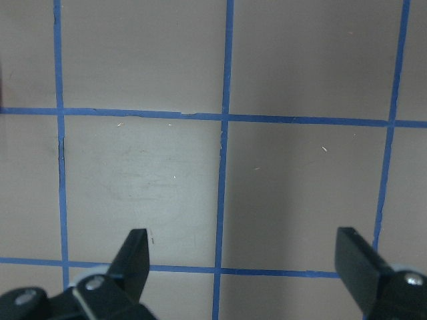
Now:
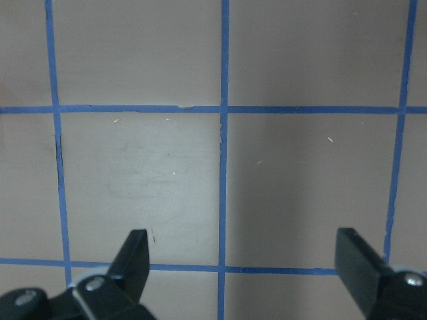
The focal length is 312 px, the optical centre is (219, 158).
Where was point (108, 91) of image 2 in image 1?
[113, 96]
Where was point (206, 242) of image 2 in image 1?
[203, 244]
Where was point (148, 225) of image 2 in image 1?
[147, 227]
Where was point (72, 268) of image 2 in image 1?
[70, 268]
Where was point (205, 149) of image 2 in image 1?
[206, 154]
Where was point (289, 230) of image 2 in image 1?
[283, 234]
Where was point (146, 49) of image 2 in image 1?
[152, 57]
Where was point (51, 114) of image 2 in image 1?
[55, 116]
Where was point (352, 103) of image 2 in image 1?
[346, 115]
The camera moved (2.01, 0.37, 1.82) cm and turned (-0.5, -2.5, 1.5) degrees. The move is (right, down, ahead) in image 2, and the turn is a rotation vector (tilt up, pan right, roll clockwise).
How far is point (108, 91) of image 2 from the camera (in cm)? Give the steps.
In image 1: (113, 96)
Lens distortion: small
Corrected for the turn = (113, 96) rotated by (0.5, 2.5, -1.5) degrees = (126, 97)
Parallax in x = 126 - 108 = 18 px
Pixels from centre = 126 - 219 = -93 px
Depth = (focal length · move right - pixels from centre · move ahead) / parallax = (312 · 2.01 - (-93) · 1.82) / 18 = (627.12 - (-169.26)) / 18 = 796.38 / 18 = 44.2 cm
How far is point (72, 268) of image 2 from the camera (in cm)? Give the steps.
In image 1: (70, 268)
Lens distortion: small
Corrected for the turn = (70, 268) rotated by (0.5, 2.5, -1.5) degrees = (90, 266)
Parallax in x = 90 - 72 = 18 px
Pixels from centre = 90 - 219 = -129 px
Depth = (focal length · move right - pixels from centre · move ahead) / parallax = (312 · 2.01 - (-129) · 1.82) / 18 = (627.12 - (-234.78)) / 18 = 861.9 / 18 = 47.9 cm
